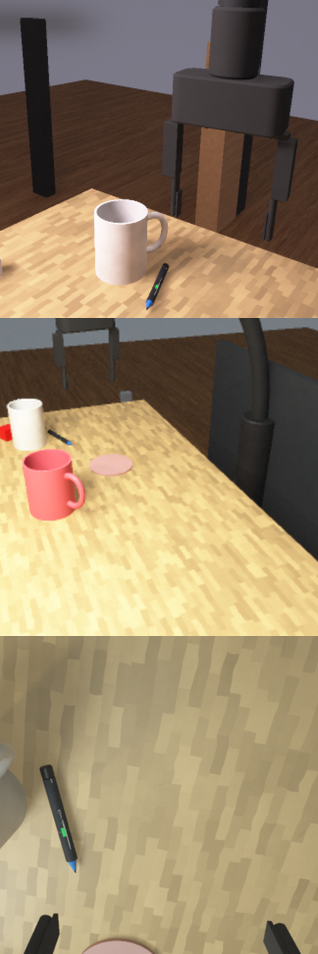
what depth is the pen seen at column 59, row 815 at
26.5 centimetres
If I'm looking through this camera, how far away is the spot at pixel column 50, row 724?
25.0 centimetres
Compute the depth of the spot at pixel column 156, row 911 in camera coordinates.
31.1 centimetres
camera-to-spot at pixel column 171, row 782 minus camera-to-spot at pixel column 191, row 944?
-5.7 centimetres
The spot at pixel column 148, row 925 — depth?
31.6 centimetres
